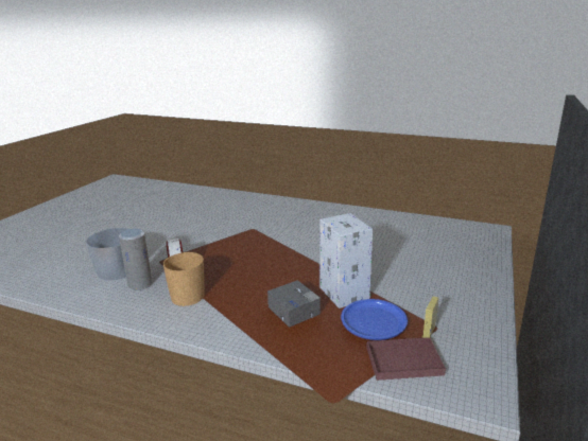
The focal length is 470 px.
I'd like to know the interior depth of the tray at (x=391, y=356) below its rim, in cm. Around 1.3 centimeters.
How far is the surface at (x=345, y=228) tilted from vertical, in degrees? Around 89°.
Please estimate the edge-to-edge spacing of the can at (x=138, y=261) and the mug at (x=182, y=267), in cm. Around 6.3 centimeters.
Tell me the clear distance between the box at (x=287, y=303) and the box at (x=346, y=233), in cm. Around 4.5 centimeters.
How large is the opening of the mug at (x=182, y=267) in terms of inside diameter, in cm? Around 8.0 centimeters.
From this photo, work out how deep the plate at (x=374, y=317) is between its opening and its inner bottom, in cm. Around 1.0 centimeters.
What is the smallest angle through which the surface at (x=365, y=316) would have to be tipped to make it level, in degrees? Around 0°.
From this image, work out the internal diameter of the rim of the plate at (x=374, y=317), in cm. Around 12.1 centimeters.
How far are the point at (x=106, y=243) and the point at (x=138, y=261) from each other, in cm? Around 18.2 centimeters.
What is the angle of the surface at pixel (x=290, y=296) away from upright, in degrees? Around 90°.
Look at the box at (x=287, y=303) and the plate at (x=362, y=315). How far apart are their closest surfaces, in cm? Around 4.6 centimeters.
